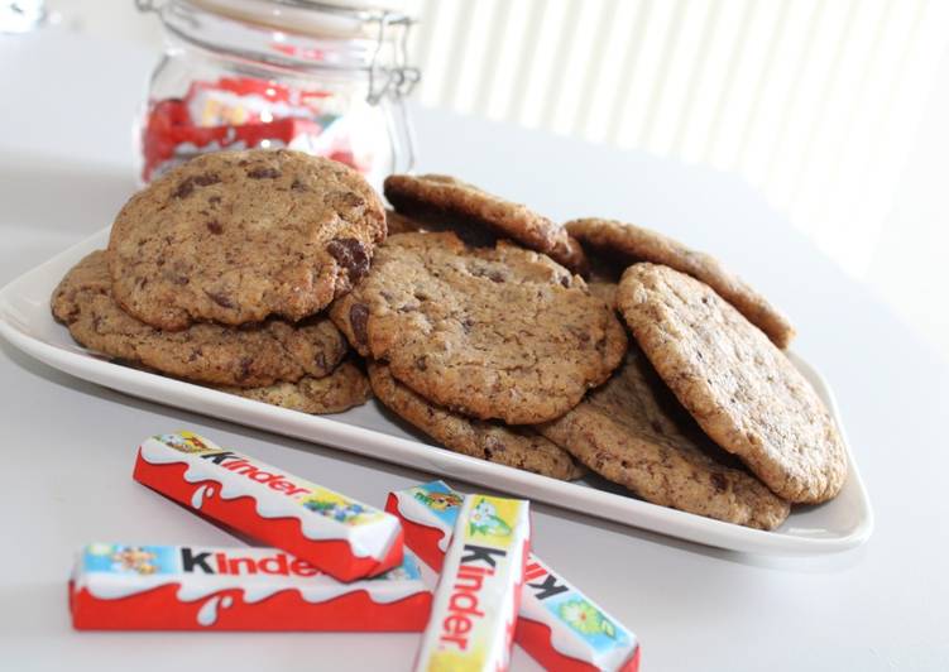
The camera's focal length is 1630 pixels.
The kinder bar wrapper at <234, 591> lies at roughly 38.1 cm from the camera.
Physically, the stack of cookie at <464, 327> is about 21.9 cm in length.
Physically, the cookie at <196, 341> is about 8.5 cm in length.
